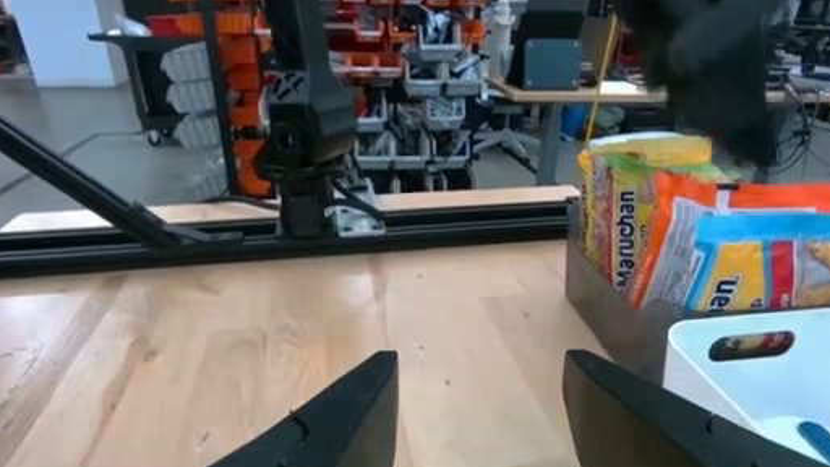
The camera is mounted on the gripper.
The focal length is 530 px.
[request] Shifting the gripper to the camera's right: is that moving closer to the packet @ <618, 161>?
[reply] yes
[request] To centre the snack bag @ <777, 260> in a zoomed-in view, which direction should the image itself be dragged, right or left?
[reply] left
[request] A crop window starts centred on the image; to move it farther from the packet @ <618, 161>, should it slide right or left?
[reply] left
